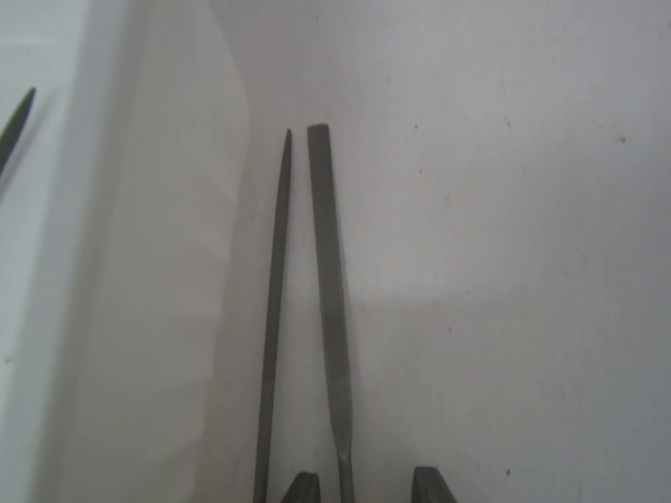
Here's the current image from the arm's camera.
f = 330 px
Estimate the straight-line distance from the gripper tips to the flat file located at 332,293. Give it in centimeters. 5.2 cm
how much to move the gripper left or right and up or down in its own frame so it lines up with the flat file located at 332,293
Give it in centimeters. left 0.7 cm; up 4.0 cm
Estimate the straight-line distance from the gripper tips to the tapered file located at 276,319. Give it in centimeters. 5.1 cm
